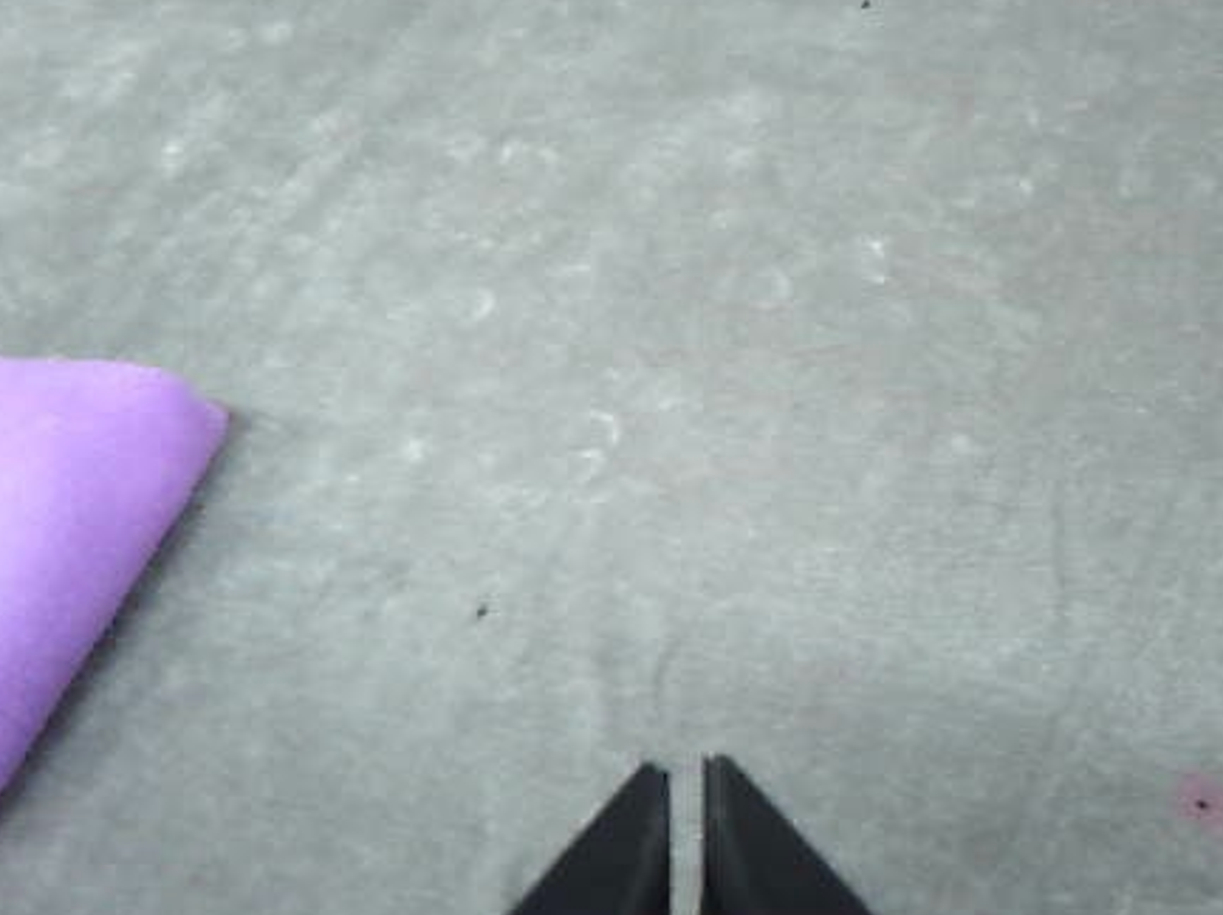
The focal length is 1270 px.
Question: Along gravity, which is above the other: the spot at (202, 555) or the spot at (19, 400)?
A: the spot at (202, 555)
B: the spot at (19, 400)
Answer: B

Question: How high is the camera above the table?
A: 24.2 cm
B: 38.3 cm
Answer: A

